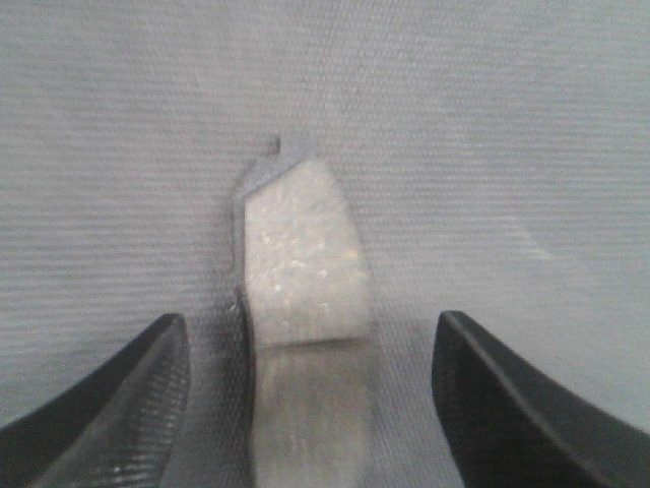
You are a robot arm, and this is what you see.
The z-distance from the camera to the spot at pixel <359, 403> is 15.9 cm.
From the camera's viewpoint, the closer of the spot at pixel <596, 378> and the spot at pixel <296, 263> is the spot at pixel <296, 263>.
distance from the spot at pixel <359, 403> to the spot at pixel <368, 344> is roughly 1.9 cm
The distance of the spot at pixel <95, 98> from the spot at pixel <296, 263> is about 8.1 cm.
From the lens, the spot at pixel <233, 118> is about 16.4 cm away.
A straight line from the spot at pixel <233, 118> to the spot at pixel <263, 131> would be 1.1 cm long.
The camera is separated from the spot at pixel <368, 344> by 16.1 cm.
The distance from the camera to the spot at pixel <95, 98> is 15.6 cm.
